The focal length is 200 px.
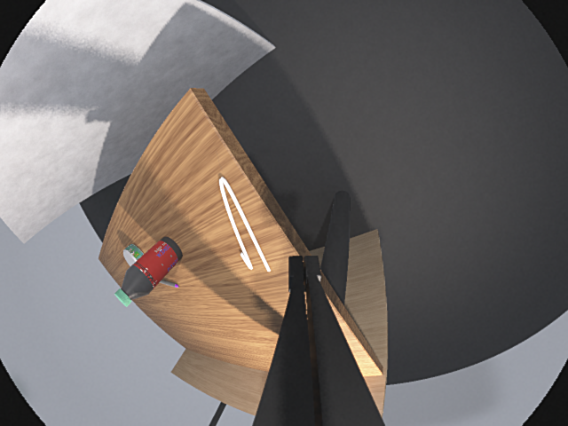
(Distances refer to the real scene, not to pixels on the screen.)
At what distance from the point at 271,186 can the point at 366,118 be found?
65.1 centimetres

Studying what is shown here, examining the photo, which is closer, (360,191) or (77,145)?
(77,145)

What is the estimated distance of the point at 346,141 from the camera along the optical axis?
0.901 m

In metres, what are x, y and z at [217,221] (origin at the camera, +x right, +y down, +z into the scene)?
(-0.092, 0.012, 0.265)

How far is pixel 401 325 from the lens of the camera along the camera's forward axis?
1446 mm

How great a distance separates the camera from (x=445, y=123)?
67.8 cm

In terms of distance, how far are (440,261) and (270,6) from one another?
6.046 ft

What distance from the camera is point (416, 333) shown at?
1458mm

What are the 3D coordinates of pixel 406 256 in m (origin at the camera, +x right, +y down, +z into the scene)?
(0.794, 0.286, 1.103)

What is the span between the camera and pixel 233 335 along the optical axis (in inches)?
18.96

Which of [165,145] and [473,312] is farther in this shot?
[473,312]

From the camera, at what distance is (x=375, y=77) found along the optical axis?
699 mm

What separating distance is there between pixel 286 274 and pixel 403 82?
0.967 meters

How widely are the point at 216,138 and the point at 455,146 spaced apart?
1.108 m

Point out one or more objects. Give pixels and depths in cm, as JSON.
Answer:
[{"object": "bottle", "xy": [149, 270], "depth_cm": 26.7}, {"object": "can", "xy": [132, 254], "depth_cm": 38.4}]

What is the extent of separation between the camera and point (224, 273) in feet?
1.067

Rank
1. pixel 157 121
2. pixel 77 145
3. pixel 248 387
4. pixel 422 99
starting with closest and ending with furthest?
pixel 77 145 → pixel 248 387 → pixel 422 99 → pixel 157 121

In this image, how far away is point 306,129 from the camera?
930 millimetres
